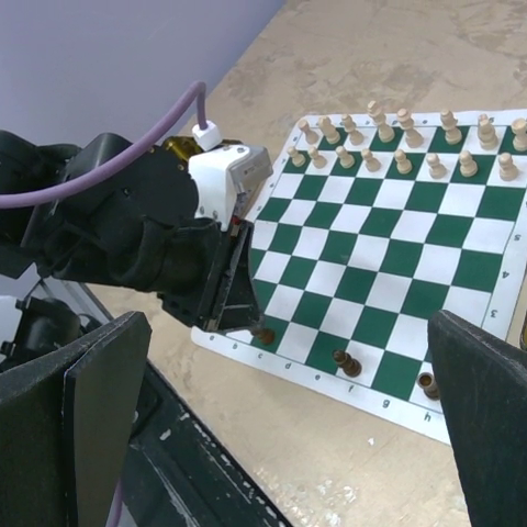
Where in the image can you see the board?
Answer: (290, 328)
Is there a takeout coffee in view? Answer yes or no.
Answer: No
